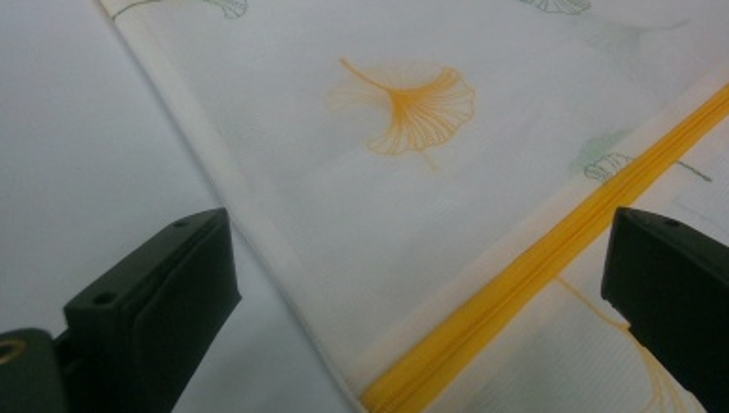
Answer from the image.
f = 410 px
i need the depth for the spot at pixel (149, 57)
0.173 m
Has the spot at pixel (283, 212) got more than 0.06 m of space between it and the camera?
Yes
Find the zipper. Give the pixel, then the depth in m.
(545, 255), 0.145 m
